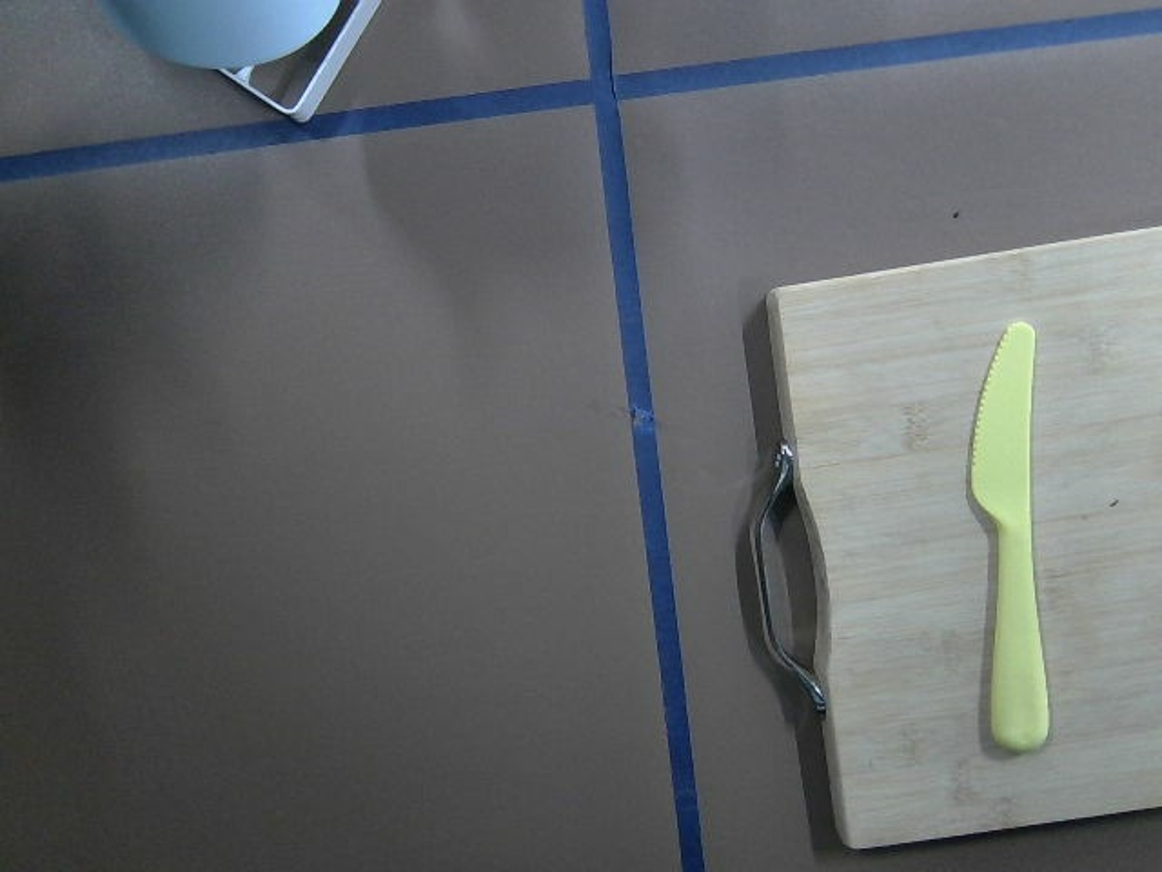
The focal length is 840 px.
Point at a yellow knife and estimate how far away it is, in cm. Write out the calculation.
Location: (1019, 703)
Edge pixels: (999, 344), (1015, 751)
Span in the image = sqrt((1015 - 999)^2 + (751 - 344)^2) = 407 px
Real span: about 16.4 cm
Distance = focal length * real span / span in the image = 840 * 16.4 / 407 = 33.8 cm
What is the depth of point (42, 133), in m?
0.339
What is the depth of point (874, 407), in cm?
33.2
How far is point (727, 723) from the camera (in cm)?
35.8
